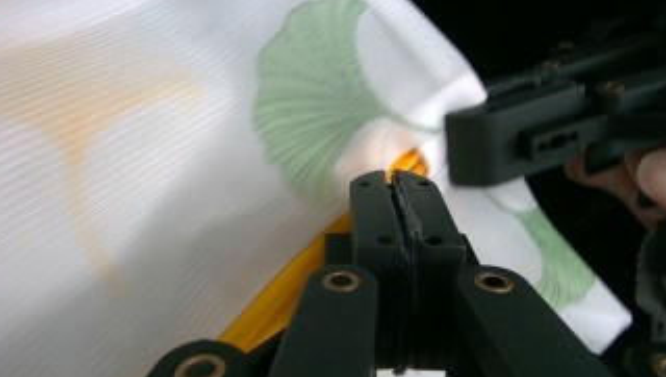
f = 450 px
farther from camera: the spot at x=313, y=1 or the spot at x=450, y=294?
spot at x=313, y=1
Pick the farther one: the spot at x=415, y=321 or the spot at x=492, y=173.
spot at x=492, y=173
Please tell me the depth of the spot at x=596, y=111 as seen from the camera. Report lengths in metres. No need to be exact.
0.15
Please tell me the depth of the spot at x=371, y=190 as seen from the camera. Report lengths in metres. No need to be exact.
0.10
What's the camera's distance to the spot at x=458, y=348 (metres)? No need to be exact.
0.07
